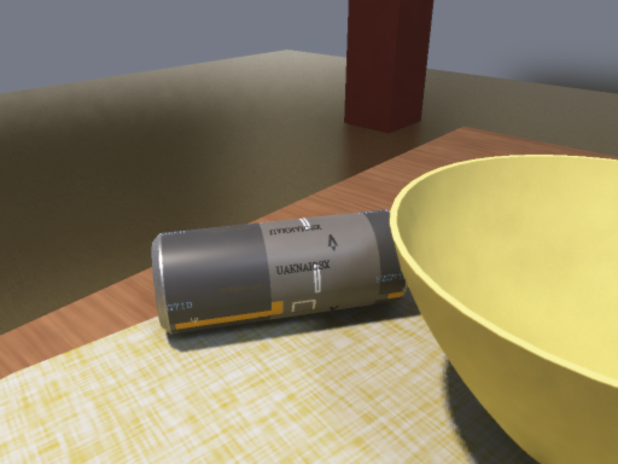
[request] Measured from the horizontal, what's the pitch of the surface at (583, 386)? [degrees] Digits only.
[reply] 73
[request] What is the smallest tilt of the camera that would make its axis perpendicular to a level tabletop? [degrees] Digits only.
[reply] 63
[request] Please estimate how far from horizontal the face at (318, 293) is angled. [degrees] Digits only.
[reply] 88
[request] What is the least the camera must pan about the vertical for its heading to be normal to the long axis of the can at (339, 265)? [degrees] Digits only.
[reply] 14
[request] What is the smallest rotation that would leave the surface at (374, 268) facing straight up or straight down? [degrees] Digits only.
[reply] 71
